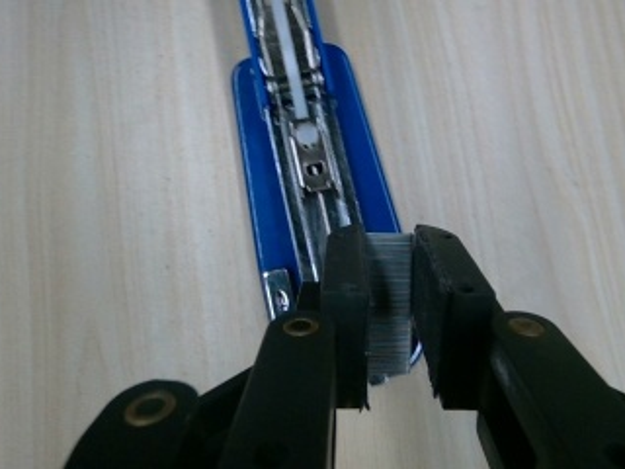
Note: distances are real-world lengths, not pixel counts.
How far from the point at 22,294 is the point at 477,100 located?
0.657 feet

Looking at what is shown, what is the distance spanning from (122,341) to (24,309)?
3.9 centimetres

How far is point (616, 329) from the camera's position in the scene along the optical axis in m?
0.166

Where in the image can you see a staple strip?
[389, 294]

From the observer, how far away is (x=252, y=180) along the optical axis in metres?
0.166

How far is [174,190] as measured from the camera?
0.176 metres

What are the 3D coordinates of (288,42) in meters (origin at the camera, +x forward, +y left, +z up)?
(0.150, 0.008, 0.067)

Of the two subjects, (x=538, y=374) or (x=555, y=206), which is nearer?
(x=538, y=374)

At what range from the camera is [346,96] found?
6.67 inches

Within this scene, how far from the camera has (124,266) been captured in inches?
6.84

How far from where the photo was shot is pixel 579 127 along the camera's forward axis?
17.5 cm

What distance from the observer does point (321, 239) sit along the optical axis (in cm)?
14.9

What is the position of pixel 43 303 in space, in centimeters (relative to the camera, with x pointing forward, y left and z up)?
(17.3, 10.3, -2.7)

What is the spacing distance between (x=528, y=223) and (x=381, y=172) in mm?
66

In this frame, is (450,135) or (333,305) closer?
(333,305)

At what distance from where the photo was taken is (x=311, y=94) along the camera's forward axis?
0.151 metres

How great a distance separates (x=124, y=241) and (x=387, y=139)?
114mm
